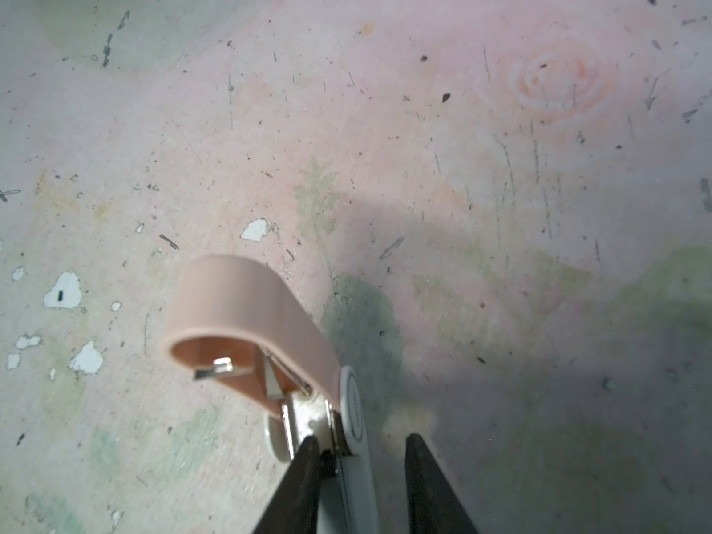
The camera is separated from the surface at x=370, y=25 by 15.0 centimetres.
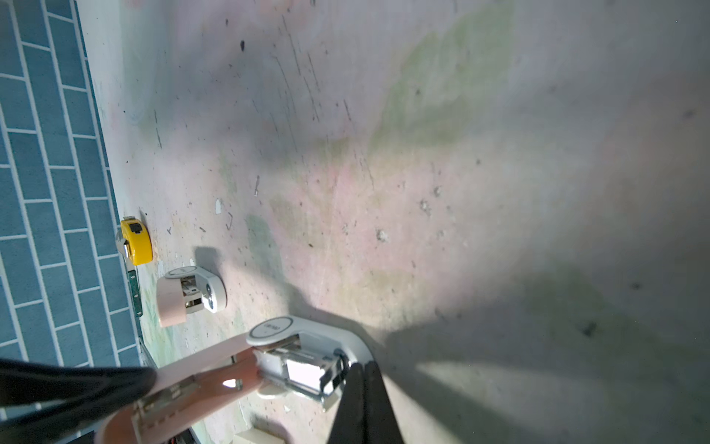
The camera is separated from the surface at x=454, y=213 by 7.2 centimetres.
